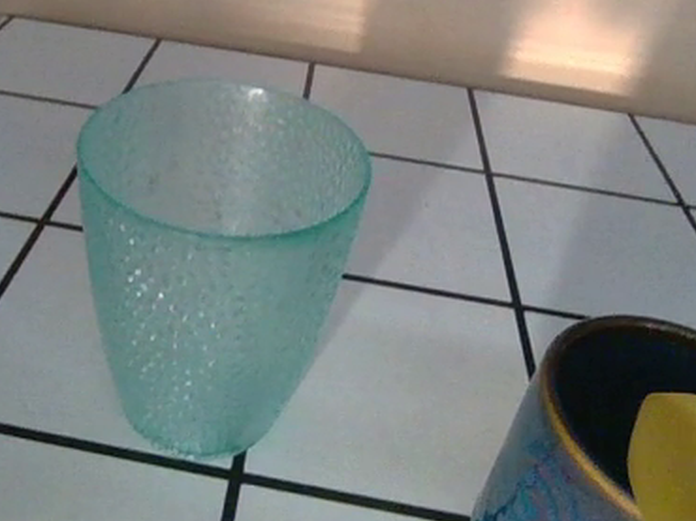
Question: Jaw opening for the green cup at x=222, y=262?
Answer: 6.5 cm

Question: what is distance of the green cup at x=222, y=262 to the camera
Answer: 16.8 cm

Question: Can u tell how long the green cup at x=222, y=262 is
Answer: 11.3 cm

